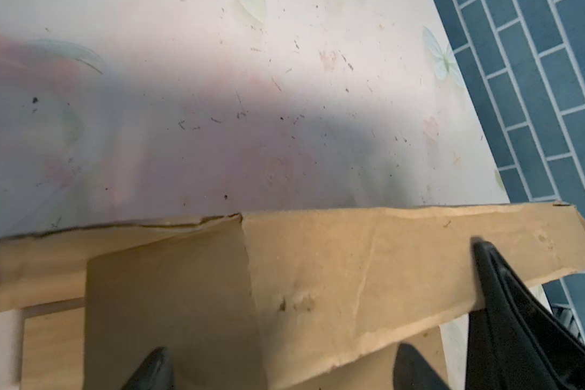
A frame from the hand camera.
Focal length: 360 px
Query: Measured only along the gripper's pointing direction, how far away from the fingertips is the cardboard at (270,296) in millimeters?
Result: 22
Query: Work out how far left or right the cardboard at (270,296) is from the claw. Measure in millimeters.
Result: left 2
